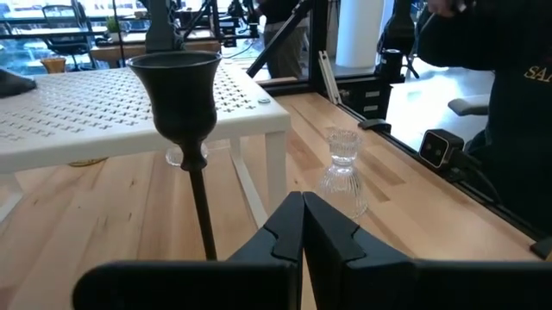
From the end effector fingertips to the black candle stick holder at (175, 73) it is 0.068 metres.
